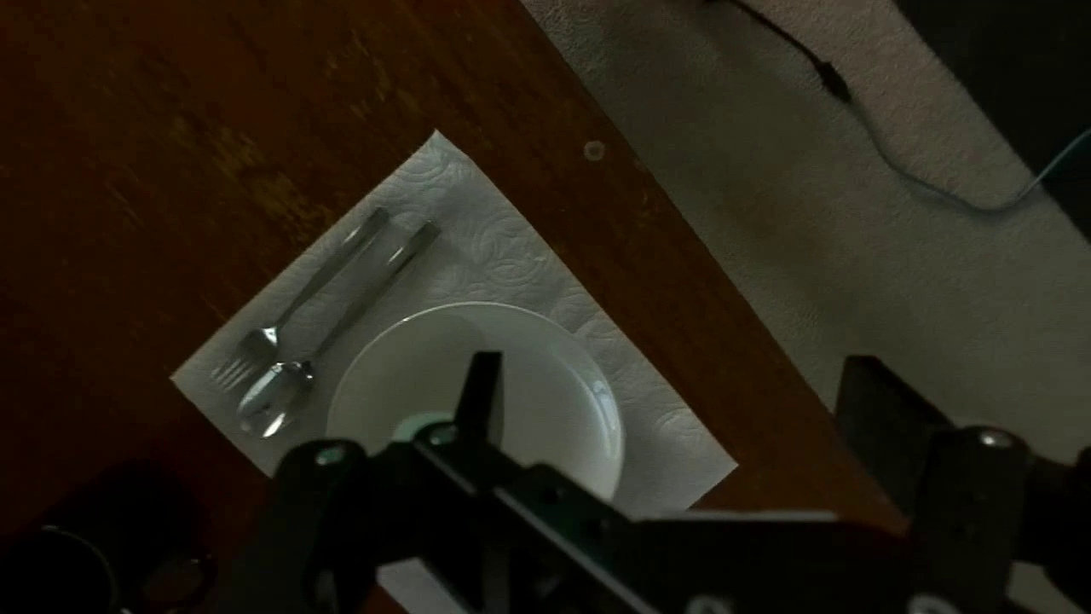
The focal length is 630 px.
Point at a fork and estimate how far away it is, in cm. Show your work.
Location: (251, 356)
Opposite edges: (219, 388), (389, 219)
Span in the image = √((389 - 219)² + (388 - 219)²) = 240 px
Real span ≈ 18.4 cm
Distance from the camera = focal length · real span / span in the image = 630 · 18.4 / 240 = 48.3 cm
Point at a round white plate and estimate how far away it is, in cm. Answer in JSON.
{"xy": [399, 389], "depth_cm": 46.7}
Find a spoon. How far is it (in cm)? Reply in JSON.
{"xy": [270, 403], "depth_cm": 46.5}
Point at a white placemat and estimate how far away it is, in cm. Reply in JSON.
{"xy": [490, 263], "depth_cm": 46.6}
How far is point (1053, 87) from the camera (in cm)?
118.4
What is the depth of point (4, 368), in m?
0.473
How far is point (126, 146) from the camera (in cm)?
44.6
